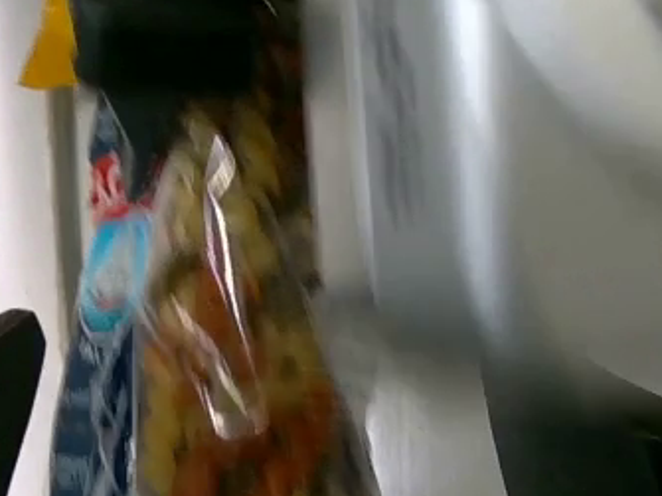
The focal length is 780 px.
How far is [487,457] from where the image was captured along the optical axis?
0.305 meters

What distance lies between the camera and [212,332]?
0.137 m

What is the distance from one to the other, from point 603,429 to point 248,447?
6.5 cm

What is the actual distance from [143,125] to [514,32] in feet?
0.332

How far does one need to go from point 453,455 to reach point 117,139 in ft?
0.686

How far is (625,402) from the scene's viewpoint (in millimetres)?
99

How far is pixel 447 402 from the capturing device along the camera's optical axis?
1.019 feet

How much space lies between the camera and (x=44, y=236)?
39.3 centimetres

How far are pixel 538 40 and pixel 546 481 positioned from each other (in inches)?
3.17

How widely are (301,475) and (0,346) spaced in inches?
2.25

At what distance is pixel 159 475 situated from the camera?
13.4 cm

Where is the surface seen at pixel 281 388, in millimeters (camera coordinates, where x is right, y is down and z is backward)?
(-9, 25, -139)

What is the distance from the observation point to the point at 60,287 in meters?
0.389

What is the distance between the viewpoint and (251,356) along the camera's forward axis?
137 millimetres

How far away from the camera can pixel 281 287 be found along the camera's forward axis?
0.140 meters

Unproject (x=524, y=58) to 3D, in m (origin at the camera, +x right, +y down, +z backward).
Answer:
(0.013, -0.013, -0.054)

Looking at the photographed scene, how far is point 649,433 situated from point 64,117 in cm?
35.5

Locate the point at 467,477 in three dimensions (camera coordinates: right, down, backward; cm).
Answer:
(5.3, 9.0, -30.8)
